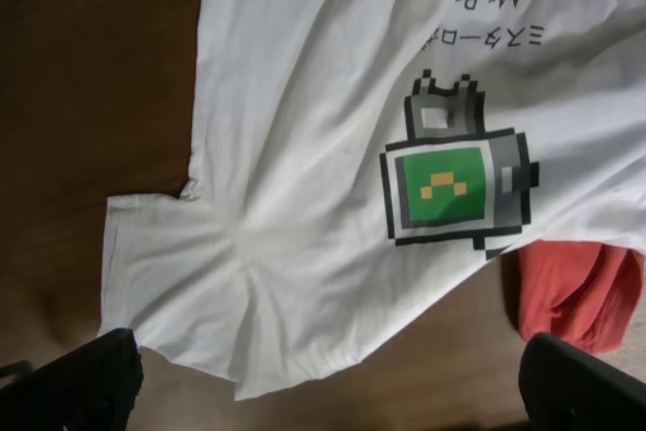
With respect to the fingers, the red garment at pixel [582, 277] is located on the right.
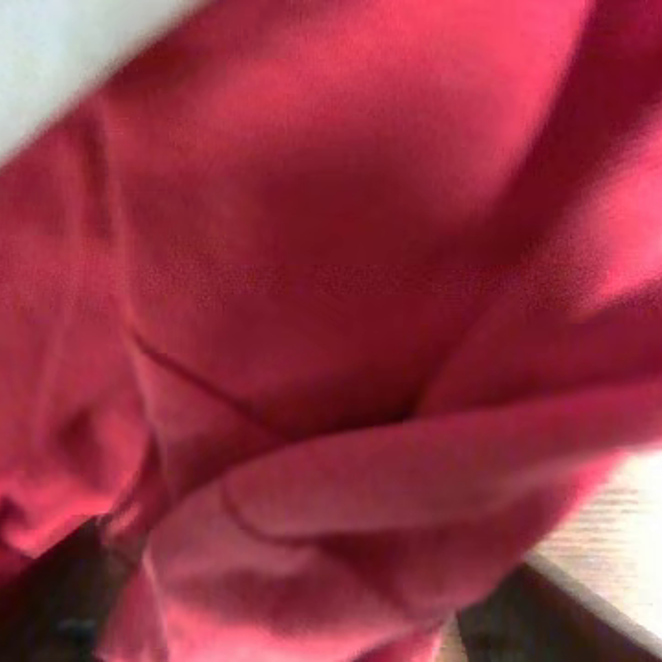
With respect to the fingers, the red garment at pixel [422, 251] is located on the right.
